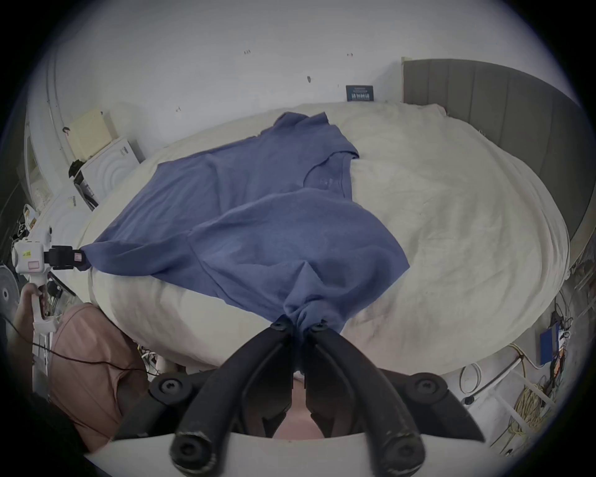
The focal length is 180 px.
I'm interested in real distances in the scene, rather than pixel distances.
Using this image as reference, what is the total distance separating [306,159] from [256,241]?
199mm

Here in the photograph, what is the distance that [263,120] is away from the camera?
652 millimetres

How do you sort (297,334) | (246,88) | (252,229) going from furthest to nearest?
(246,88), (252,229), (297,334)

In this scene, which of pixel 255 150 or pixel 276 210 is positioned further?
pixel 255 150

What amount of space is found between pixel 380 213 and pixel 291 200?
0.348 feet

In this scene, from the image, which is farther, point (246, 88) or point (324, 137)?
point (246, 88)

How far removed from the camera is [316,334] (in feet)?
0.263

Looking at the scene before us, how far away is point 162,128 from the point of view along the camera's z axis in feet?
3.228

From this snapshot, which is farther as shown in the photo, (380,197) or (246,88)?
(246,88)

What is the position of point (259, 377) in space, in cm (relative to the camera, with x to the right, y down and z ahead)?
(-1.5, 5.3, 5.3)

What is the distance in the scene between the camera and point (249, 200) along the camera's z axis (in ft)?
0.826

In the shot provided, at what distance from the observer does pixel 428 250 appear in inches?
5.89

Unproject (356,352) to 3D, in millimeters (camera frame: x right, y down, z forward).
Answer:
(26, 49, 64)

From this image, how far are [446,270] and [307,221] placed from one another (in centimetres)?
15.1

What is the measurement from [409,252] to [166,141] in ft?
5.749

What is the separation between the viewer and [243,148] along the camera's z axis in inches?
15.31

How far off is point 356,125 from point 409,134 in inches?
5.59

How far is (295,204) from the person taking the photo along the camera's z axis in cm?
17.0

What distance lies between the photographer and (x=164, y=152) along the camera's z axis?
811 millimetres

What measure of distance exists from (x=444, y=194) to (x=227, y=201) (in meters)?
0.327

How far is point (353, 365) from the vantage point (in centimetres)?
5.5

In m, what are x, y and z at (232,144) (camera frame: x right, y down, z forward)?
(-0.179, -0.260, 0.421)

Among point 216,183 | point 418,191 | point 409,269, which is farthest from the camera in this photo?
point 216,183
